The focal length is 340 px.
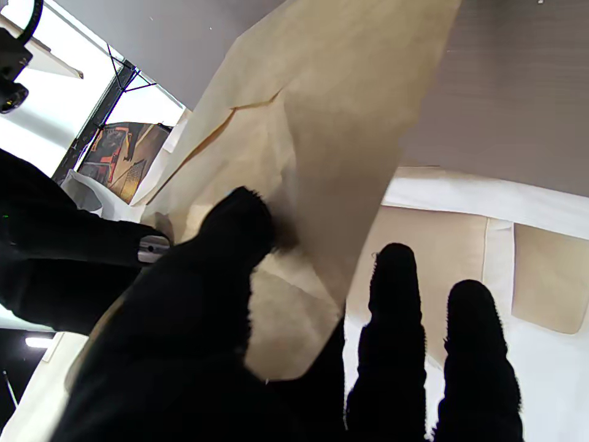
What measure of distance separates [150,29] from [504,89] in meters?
0.624

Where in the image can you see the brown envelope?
(301, 140)

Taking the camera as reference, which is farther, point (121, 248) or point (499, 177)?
point (499, 177)

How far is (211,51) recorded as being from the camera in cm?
59.7

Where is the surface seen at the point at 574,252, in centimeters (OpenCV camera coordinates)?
(32.3, 3.6, 37.0)

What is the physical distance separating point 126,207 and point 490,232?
2247mm

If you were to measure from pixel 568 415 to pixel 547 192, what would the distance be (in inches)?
10.21

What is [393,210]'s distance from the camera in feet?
1.832

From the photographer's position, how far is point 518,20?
0.817 feet

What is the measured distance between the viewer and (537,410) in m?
0.334

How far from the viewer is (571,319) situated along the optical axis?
34.6 centimetres

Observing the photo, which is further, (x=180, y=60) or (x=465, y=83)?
(x=180, y=60)

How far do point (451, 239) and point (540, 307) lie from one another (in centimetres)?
13.9

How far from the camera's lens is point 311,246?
4.73 inches

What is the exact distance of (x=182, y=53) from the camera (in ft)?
2.207

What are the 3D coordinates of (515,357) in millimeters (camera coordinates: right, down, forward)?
(251, 155, 366)

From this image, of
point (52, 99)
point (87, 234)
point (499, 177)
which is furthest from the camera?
point (52, 99)

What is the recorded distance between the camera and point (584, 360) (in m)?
0.328
